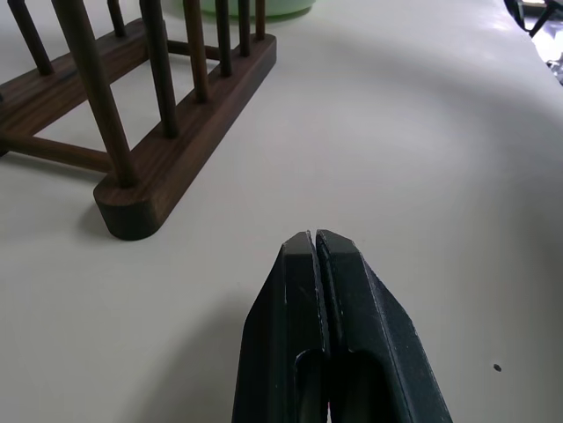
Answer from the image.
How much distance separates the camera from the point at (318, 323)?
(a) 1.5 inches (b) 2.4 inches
(b)
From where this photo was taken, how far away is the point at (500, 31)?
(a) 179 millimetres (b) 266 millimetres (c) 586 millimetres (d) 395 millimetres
(d)
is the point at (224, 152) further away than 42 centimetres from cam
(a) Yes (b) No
(b)
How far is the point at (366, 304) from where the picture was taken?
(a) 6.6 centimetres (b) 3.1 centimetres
(a)
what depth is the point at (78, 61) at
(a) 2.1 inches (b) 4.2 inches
(b)
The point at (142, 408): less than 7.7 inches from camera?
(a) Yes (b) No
(a)
